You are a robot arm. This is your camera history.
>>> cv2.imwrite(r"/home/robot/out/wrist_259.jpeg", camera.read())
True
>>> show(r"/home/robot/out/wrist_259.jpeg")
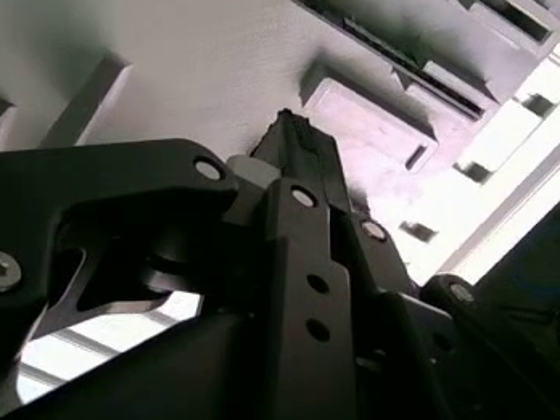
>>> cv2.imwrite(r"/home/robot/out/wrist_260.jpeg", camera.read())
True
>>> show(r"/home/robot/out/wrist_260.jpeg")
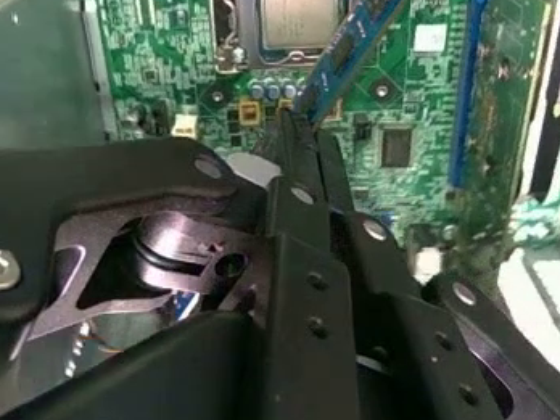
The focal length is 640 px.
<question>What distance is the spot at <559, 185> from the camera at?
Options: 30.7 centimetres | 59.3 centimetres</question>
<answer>30.7 centimetres</answer>
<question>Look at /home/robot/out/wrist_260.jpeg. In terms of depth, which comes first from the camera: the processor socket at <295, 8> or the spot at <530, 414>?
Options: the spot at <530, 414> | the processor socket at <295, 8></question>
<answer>the spot at <530, 414></answer>
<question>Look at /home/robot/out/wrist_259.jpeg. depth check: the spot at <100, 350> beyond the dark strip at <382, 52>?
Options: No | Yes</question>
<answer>Yes</answer>
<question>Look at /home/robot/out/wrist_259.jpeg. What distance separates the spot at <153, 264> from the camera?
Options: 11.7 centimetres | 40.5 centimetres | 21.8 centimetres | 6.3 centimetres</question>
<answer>11.7 centimetres</answer>
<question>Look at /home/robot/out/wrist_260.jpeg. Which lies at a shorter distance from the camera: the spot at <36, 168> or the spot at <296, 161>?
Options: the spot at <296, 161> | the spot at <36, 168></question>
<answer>the spot at <36, 168></answer>
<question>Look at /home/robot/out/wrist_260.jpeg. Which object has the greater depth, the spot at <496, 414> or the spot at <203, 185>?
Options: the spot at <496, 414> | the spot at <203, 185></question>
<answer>the spot at <203, 185></answer>
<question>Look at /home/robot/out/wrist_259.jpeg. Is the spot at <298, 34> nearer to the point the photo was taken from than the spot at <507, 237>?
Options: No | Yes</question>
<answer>Yes</answer>
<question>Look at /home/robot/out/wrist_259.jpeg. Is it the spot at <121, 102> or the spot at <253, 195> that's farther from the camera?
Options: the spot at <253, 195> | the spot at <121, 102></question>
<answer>the spot at <121, 102></answer>
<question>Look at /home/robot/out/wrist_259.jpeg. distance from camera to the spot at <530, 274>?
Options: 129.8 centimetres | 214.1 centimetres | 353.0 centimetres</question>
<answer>129.8 centimetres</answer>
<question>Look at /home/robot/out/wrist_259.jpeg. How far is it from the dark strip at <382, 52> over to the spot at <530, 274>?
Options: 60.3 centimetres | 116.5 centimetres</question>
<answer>116.5 centimetres</answer>
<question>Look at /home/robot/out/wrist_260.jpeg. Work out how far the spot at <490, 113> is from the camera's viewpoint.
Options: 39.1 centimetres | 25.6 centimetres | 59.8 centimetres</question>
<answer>25.6 centimetres</answer>
